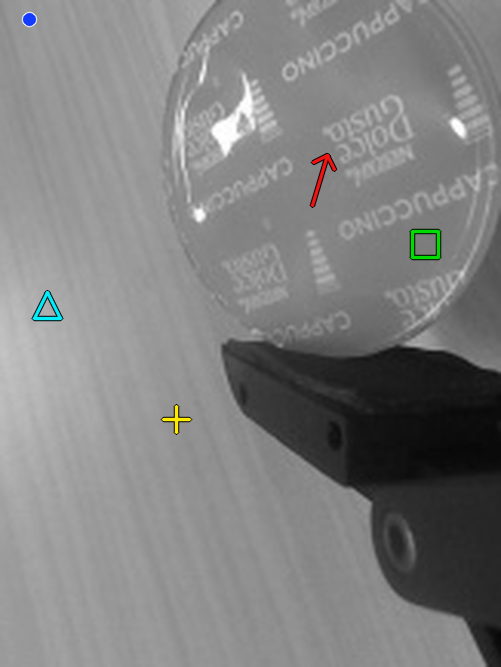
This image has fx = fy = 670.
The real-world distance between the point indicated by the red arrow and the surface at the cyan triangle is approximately 151 mm.
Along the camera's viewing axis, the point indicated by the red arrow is 74 mm out.
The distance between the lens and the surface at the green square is 70 mm.
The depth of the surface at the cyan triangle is 206 mm.
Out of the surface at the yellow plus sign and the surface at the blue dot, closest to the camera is the surface at the yellow plus sign.
